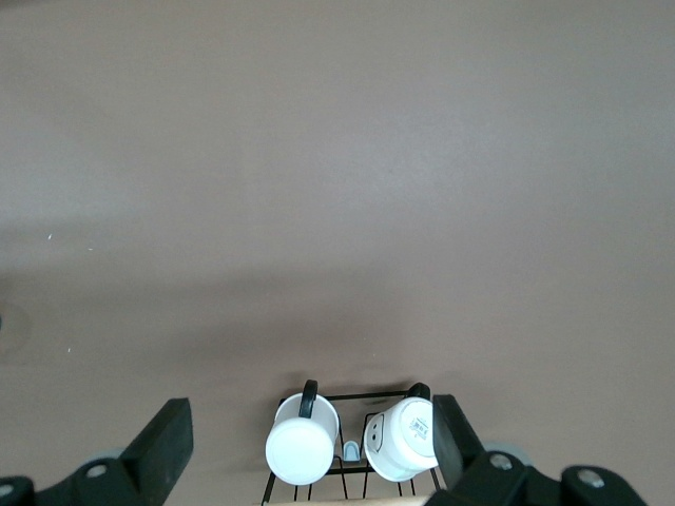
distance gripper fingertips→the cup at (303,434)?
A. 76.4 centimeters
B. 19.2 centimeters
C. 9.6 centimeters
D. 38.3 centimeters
D
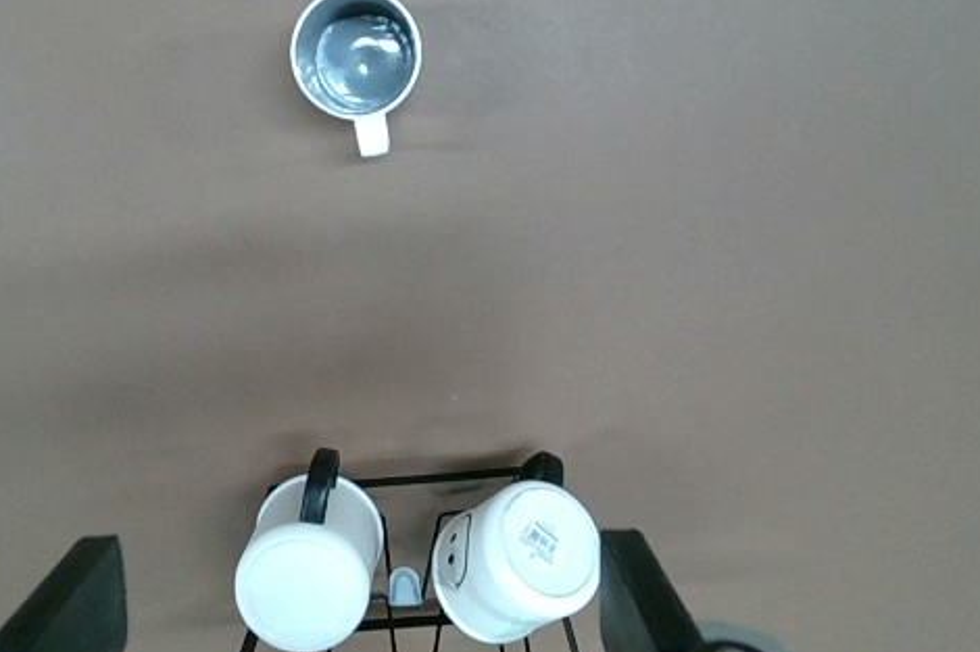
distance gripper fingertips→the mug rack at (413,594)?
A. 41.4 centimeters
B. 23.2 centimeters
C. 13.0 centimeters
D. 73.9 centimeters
A
